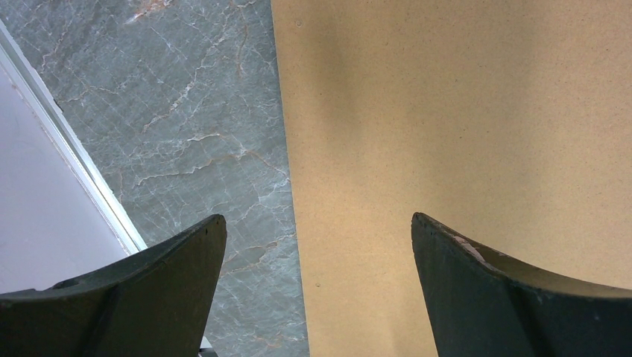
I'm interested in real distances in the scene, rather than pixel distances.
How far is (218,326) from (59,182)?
0.668ft

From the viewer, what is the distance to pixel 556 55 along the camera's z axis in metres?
0.165

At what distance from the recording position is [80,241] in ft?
1.018

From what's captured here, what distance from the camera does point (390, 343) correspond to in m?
0.285

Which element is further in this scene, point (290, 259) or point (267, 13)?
point (290, 259)

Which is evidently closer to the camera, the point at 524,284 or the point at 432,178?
the point at 524,284

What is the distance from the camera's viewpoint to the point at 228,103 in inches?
8.15

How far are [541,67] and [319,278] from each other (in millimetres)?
205

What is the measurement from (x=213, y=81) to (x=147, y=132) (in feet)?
0.218

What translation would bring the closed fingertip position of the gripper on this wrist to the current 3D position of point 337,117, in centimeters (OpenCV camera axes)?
(1.2, -5.7, 4.9)

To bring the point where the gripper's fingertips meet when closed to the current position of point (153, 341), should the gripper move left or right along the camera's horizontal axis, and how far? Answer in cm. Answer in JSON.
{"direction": "left", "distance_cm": 4.2}

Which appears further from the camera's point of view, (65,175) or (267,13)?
(65,175)

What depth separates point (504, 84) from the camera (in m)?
0.175

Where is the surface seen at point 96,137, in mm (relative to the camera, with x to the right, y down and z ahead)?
(-165, -31, 235)

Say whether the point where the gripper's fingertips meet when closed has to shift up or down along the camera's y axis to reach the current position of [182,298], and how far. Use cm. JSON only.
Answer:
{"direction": "down", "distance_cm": 1.9}

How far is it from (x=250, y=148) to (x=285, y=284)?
0.126 m

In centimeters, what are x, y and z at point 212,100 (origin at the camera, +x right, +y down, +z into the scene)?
(-7.0, -5.2, 20.8)

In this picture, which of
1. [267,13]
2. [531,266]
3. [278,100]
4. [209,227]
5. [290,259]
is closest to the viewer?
[531,266]

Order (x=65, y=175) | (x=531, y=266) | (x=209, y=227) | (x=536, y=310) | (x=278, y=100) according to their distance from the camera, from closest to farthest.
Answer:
(x=536, y=310), (x=531, y=266), (x=209, y=227), (x=278, y=100), (x=65, y=175)

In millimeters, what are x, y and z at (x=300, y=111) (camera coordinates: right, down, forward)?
(-13, -42, 201)

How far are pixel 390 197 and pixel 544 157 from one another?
0.307ft

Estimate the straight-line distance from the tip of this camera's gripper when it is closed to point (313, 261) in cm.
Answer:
11.5

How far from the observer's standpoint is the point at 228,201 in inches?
9.59

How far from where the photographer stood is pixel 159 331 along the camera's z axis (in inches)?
3.40

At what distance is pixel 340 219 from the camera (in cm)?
23.2

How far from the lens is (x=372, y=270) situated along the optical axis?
24.9 centimetres

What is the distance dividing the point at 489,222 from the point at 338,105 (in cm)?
12.7
